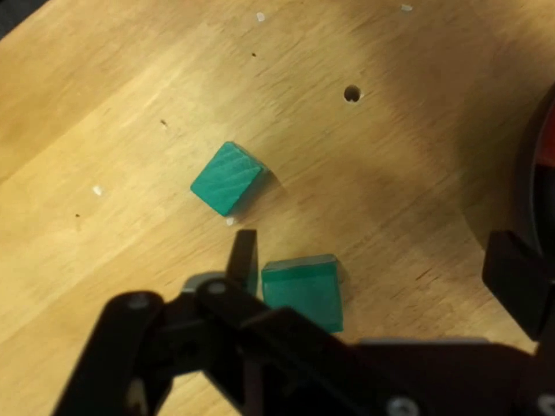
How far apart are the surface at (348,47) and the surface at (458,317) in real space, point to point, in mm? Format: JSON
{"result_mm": 168}
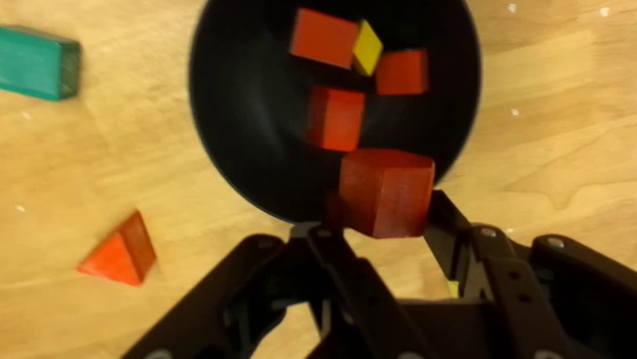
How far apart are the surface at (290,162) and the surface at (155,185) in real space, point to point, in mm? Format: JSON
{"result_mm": 109}
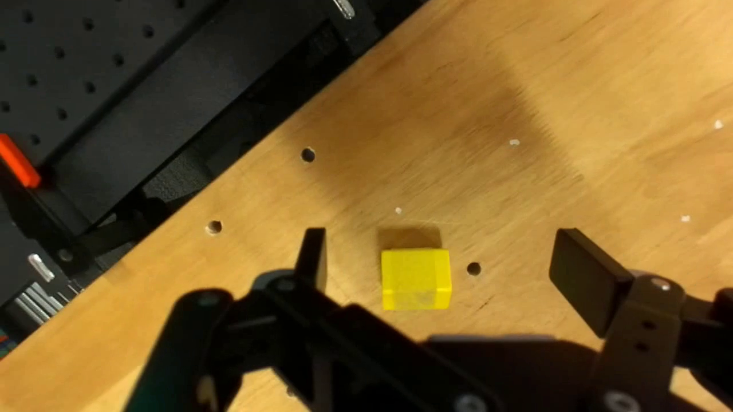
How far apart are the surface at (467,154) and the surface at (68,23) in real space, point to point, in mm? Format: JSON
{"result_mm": 253}
